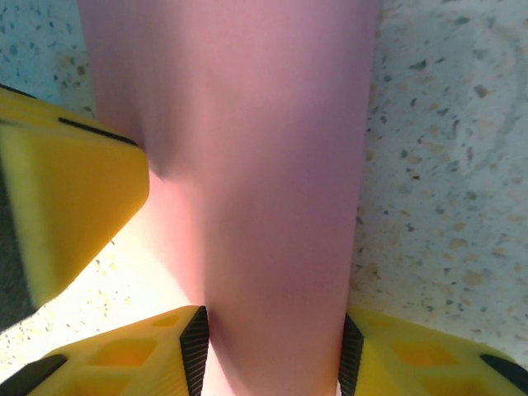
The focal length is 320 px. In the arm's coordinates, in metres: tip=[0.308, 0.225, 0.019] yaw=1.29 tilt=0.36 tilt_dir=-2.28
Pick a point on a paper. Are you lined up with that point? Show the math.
Paper: at (247, 166)
Going straight down, the gripper lands at: (270, 321)
Gap right in the image ≈ -0.005 m
Gap up in the image ≈ 0.044 m
Image right, in the arm's axes = (cos(yaw), sin(yaw)) = (cos(1.29), sin(1.29)) = (0.277, 0.961)
Image up, in the arm's axes = (-sin(yaw), cos(yaw)) = (-0.961, 0.277)
Move = gap right × image right + gap up × image up = -0.005 × (0.277, 0.961) + 0.044 × (-0.961, 0.277) = (-0.044, 0.007) m
Target = tip + move = (0.308, 0.225) + (-0.044, 0.007) = (0.264, 0.232) m
Length of the move = √((-0.044)² + 0.007²) = 0.045 m
Lined up (within 0.02 m)? 0.045 ≥ 0.02, so no
